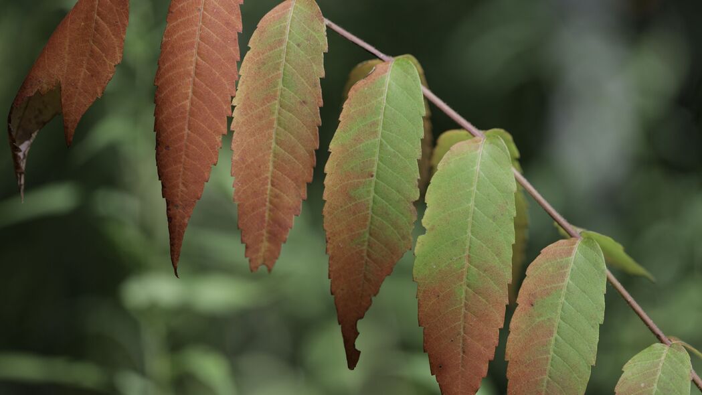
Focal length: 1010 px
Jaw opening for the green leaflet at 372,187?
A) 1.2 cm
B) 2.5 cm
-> B) 2.5 cm
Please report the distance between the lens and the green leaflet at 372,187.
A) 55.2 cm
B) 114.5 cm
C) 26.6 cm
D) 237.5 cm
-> C) 26.6 cm
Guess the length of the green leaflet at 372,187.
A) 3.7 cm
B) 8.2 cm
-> B) 8.2 cm
